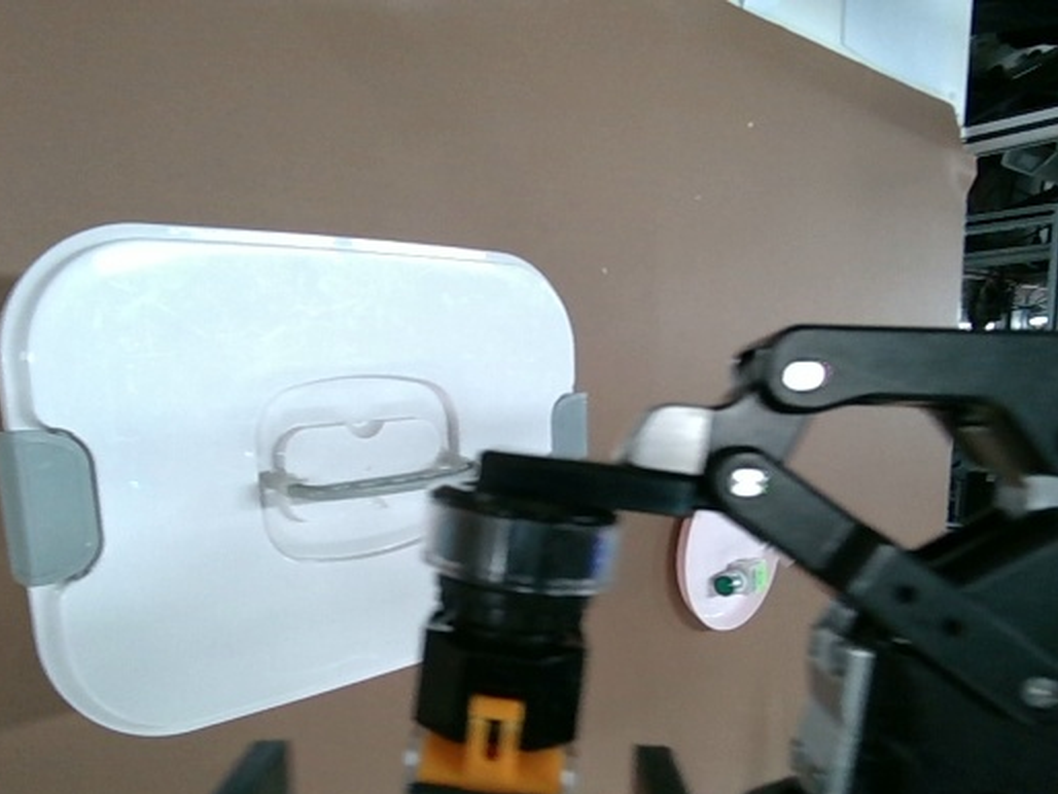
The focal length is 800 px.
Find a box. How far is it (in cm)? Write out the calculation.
Location: (192, 472)
Edges: (288, 235), (288, 702)
Size in pixels = 702 - 235 = 467 px
Actual size ≈ 23.7 cm
Distance from the camera = focal length * actual size / size in pixels = 800 * 23.7 / 467 = 40.6 cm
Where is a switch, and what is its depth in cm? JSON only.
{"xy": [497, 700], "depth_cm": 15.0}
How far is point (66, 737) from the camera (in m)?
0.49
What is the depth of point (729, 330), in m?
0.89
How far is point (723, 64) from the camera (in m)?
0.83
